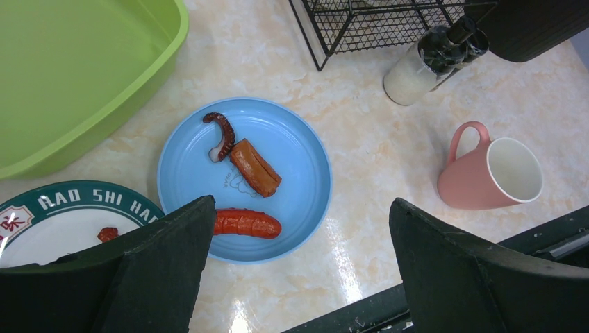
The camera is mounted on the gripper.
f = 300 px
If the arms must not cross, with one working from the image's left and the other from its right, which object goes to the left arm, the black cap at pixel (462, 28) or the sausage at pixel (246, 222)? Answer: the sausage
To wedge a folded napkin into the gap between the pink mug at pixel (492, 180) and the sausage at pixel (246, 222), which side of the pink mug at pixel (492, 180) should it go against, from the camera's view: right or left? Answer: left
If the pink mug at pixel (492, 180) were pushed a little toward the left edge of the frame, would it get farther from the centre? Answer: no
